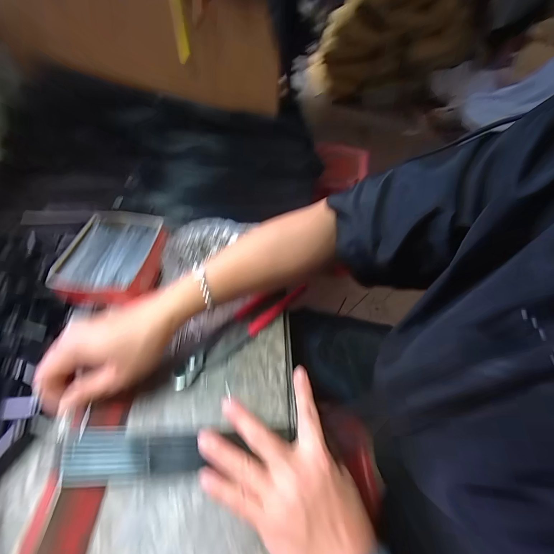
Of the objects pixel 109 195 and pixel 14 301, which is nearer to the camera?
pixel 14 301

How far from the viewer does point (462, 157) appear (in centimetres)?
23.0

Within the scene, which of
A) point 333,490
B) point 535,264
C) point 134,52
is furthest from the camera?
point 134,52

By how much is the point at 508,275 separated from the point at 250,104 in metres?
0.629

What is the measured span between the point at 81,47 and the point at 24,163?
0.961 feet

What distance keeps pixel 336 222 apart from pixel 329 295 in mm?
342

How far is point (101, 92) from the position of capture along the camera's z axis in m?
0.509

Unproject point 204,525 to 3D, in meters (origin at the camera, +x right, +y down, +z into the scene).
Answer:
(-0.058, 0.198, 0.224)

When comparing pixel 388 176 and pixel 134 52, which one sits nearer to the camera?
pixel 388 176

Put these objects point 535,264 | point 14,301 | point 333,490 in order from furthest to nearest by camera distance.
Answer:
point 14,301 > point 333,490 > point 535,264

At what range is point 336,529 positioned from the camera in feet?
0.664

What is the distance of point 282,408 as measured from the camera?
285 mm

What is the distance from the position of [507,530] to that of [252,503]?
0.570 ft

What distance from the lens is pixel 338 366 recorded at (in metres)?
0.461

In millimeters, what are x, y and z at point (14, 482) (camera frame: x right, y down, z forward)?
(-224, 176, 240)

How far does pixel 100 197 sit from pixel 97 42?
0.357 meters

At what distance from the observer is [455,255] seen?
0.242m

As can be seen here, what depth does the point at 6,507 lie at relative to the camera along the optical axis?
0.751 ft

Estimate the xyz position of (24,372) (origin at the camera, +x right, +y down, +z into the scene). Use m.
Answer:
(-0.254, 0.096, 0.283)

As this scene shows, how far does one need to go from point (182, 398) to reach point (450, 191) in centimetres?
30.8

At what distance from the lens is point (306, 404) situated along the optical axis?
263mm

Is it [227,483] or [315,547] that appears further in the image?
[227,483]

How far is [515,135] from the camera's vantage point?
204 mm
